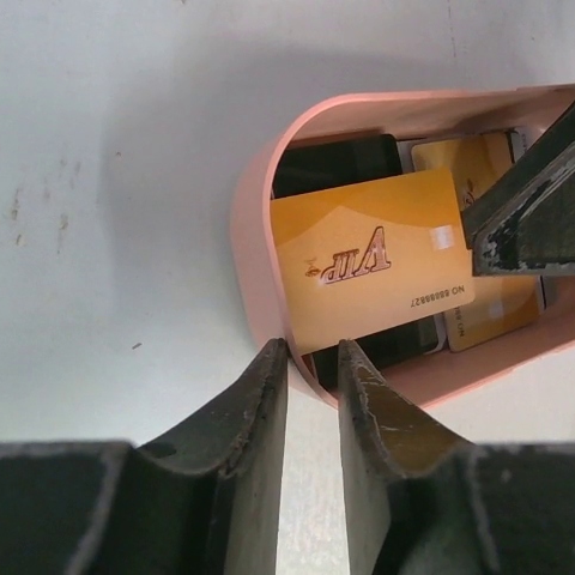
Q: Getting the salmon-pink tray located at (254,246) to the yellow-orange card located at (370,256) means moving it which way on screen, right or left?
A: Right
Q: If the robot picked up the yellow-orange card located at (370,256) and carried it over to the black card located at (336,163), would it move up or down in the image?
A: Up
